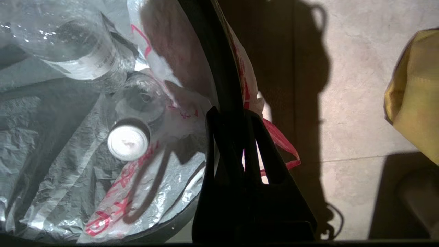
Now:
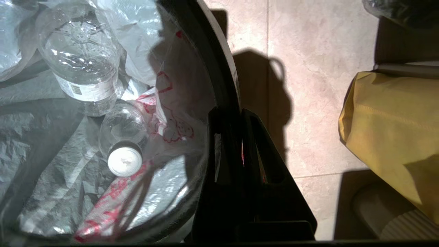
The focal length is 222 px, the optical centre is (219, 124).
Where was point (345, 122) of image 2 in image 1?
[394, 97]
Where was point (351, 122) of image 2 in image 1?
[402, 98]
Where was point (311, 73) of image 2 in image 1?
[350, 38]
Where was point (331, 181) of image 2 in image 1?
[371, 165]
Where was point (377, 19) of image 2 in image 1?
out of view
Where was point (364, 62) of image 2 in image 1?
[427, 17]
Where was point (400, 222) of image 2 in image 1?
out of view
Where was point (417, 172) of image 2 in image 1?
out of view
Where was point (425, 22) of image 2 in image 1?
out of view
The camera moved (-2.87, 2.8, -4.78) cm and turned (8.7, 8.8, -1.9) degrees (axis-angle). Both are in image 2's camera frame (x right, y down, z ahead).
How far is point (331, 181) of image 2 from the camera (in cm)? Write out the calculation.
In image 1: (371, 165)
Lens distortion: small
With the camera's turn undone = (371, 165) rotated by (-8.7, -8.8, 1.9) degrees = (328, 200)
Parallax in y = 200 − 181 = 19 px
Pixels from centre = 200 − 124 = 76 px
Depth = (focal length × move down − pixels from centre × move ahead) / parallax = (222 × 2.8 − 76 × (-4.78)) / 19 = (621.6 − (-363.28)) / 19 = 984.88 / 19 = 51.8 cm
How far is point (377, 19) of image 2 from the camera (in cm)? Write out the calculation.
In image 1: out of view, so can't triangulate
Estimated depth ≈ 42.3 cm
